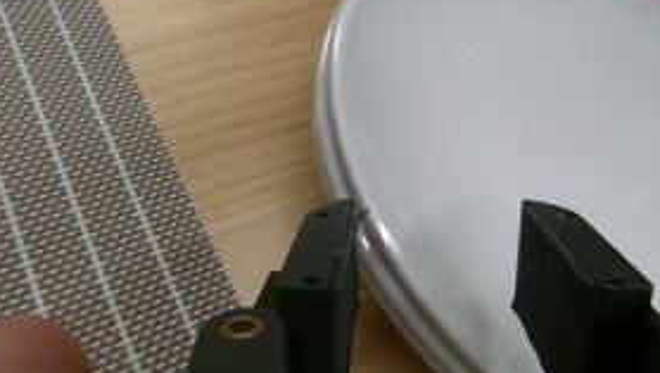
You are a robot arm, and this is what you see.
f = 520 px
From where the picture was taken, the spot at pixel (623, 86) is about 19.2 centimetres away.
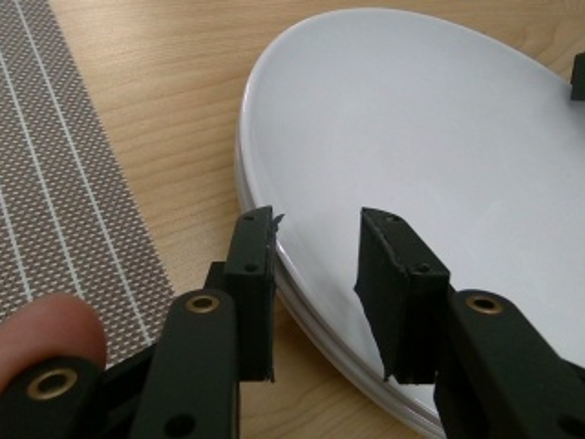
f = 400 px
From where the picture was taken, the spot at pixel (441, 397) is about 7.2 centimetres away.
